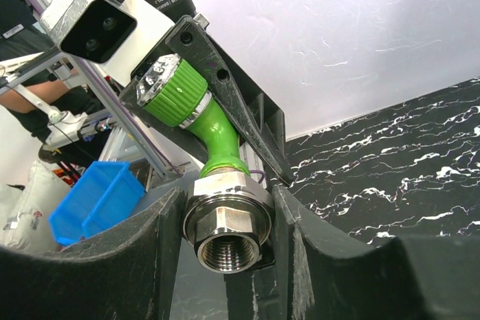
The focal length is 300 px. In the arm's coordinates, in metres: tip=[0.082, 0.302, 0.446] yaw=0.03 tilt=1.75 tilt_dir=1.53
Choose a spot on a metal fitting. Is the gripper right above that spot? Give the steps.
Metal fitting: at (230, 206)
Where the gripper would land: (228, 193)
Error right in the image ≈ 0.007 m
Error up in the image ≈ -0.023 m
Image right, in the arm's axes = (cos(yaw), sin(yaw)) = (cos(0.03), sin(0.03)) = (1.000, 0.030)
Image up, in the arm's axes = (-sin(yaw), cos(yaw)) = (-0.030, 1.000)
Move = error right × image right + error up × image up = 0.007 × (1.000, 0.030) + (-0.023) × (-0.030, 1.000) = (0.008, -0.023) m
New position = tip + move = (0.082, 0.302) + (0.008, -0.023) = (0.090, 0.279) m
Length of the move = √(0.008² + (-0.023)²) = 0.024 m
Lined up (within 0.02 m)? 0.024 ≥ 0.02, so no
